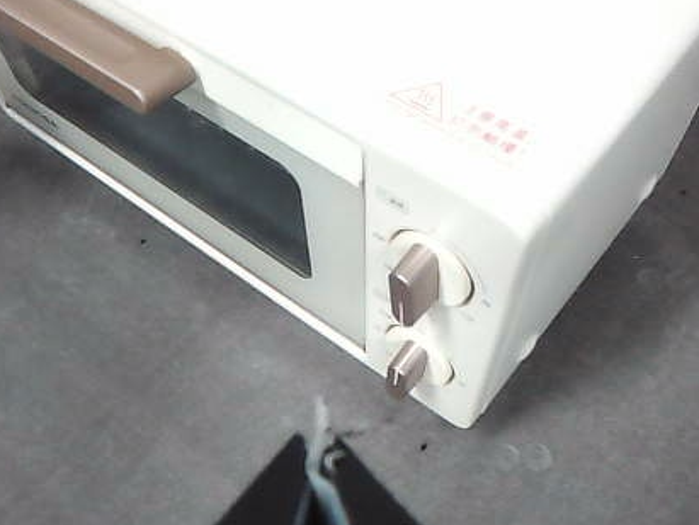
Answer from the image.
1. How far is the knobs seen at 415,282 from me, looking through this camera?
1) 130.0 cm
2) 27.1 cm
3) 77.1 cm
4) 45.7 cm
2)
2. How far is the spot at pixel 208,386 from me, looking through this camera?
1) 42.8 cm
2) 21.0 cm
1)
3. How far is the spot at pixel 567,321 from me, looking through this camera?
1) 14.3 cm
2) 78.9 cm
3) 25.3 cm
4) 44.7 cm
4)
